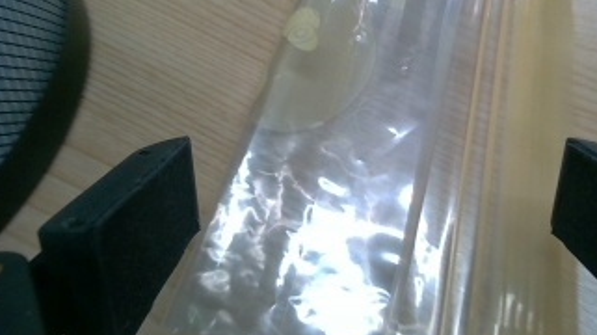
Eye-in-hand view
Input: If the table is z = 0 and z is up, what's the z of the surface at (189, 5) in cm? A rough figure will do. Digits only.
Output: 0
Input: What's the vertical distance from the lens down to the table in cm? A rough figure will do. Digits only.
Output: 12
